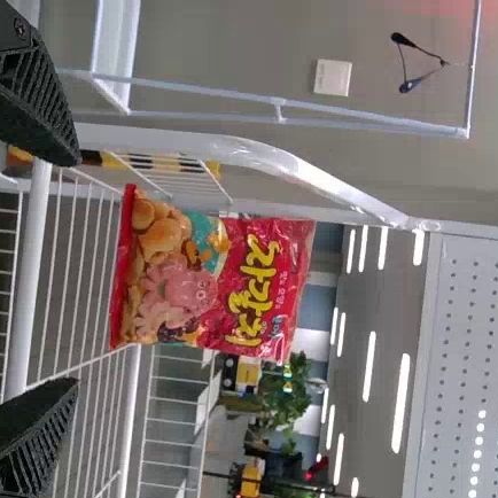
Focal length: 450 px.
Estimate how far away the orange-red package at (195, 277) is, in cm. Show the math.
True size ≈ 21.3 cm
Endpoints: (116, 265), (300, 294)
Size in the image = √((300 - 116)² + (294 - 265)²) = 186 px
Depth = focal length · true size / size in the image = 450 · 21.3 / 186 = 51.5 cm
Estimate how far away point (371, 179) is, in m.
1.539
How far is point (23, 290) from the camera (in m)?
0.307
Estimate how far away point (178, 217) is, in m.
0.461
